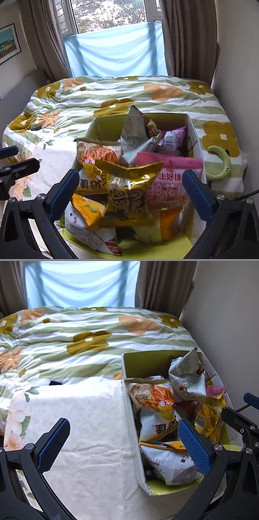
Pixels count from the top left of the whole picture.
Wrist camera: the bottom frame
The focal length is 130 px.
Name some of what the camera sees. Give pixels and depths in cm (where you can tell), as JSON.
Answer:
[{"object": "gold bag", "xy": [208, 418], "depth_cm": 17.7}, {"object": "flowered quilt", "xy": [62, 339], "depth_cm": 72.7}, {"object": "orange-and-white chip bag", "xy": [153, 399], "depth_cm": 21.8}, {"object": "open cardboard box", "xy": [127, 401]}, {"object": "white floral pillow", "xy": [83, 432], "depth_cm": 30.9}, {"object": "grey crumpled bag", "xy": [187, 372], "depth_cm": 24.7}]

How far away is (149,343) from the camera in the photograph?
826 millimetres

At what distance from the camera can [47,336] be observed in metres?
0.709

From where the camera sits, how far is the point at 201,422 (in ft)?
0.629

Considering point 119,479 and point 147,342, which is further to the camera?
point 147,342

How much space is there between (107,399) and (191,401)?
9.07 inches

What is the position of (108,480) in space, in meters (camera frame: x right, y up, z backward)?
(-0.048, -0.221, -0.253)

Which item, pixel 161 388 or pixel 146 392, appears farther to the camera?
pixel 161 388

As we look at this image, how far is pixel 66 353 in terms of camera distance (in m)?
0.674

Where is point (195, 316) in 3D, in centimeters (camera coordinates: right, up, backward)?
(66.7, 72.2, -99.2)

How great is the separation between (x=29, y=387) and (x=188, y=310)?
1.482 m

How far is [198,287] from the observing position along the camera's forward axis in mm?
812

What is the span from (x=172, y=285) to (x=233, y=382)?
1113 mm

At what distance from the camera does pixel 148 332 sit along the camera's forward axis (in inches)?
34.11

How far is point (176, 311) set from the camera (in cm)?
118.9

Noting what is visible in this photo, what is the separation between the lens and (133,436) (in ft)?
0.716

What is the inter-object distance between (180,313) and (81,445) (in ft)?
5.002

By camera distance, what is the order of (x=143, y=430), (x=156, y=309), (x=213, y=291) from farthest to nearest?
(x=156, y=309) → (x=213, y=291) → (x=143, y=430)
